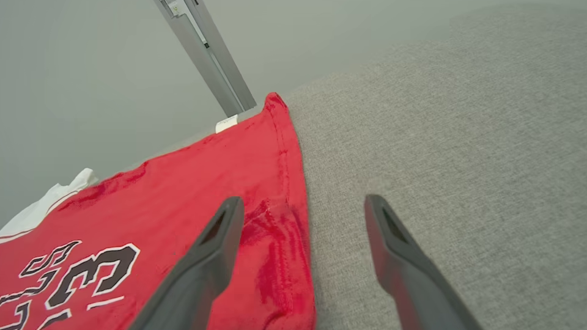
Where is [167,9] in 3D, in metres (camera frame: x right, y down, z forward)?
(-0.229, -0.283, 0.558)

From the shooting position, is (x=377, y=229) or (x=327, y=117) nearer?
(x=377, y=229)

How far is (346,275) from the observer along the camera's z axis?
15.6 cm

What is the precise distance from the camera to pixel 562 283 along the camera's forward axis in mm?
119

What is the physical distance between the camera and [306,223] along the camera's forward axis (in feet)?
0.605

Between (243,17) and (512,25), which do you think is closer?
(512,25)

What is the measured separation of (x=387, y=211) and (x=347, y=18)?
1.965 ft

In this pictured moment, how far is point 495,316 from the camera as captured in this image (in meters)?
0.119

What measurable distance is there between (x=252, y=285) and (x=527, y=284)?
123 mm

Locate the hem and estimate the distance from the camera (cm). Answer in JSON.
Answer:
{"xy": [294, 167], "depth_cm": 23.1}

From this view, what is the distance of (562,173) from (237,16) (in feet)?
1.876

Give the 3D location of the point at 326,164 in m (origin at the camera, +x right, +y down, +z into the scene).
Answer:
(0.025, 0.000, 0.228)

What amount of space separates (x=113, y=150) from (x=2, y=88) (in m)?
0.228

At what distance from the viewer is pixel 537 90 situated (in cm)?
20.6

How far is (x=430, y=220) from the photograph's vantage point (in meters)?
0.161

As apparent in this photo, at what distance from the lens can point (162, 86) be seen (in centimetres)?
63.1

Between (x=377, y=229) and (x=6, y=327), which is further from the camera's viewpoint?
(x=6, y=327)

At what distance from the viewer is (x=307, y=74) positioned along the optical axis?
0.662 metres
